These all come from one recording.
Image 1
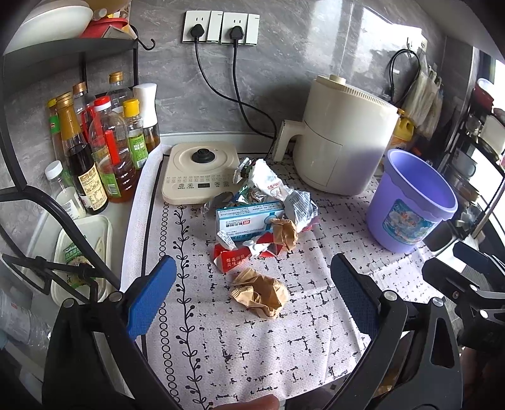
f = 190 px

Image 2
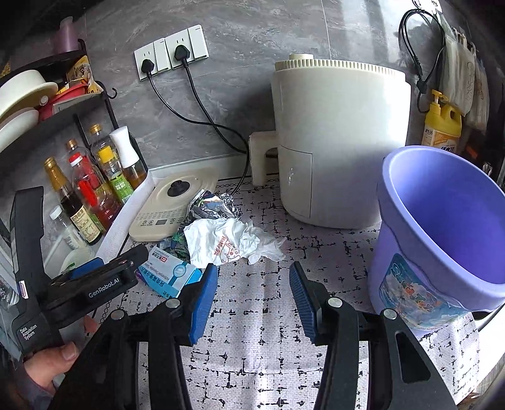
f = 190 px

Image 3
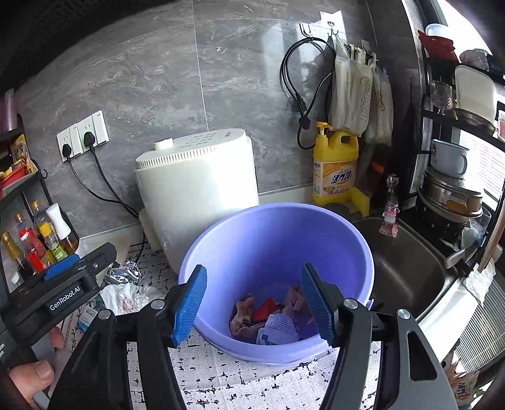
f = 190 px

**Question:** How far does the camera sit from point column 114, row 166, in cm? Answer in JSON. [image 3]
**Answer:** {"answer_cm": 40.2}

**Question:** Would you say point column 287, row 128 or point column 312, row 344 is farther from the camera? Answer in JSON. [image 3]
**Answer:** {"answer": "point column 287, row 128"}

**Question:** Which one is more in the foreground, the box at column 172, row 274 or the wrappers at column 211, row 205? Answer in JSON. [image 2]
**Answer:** {"answer": "box"}

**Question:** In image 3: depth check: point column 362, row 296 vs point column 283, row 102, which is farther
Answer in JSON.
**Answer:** {"answer": "point column 283, row 102"}

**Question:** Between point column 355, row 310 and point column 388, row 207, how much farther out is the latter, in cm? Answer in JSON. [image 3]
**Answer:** {"answer_cm": 29.8}

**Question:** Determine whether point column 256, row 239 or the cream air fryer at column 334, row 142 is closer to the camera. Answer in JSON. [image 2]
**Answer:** {"answer": "cream air fryer at column 334, row 142"}

